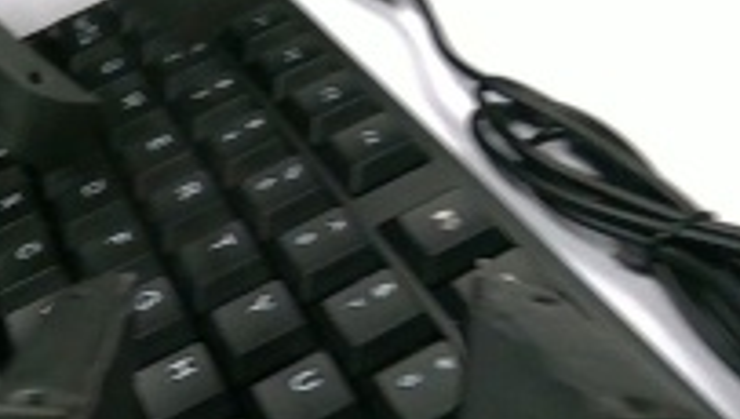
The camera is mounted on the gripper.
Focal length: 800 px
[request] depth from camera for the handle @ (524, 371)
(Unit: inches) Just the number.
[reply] not found
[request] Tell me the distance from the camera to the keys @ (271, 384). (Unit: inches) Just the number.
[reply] 5.5
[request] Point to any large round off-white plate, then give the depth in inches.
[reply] not in this picture
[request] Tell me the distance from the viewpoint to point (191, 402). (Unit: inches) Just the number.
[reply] 5.4
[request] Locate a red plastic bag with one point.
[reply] not in view
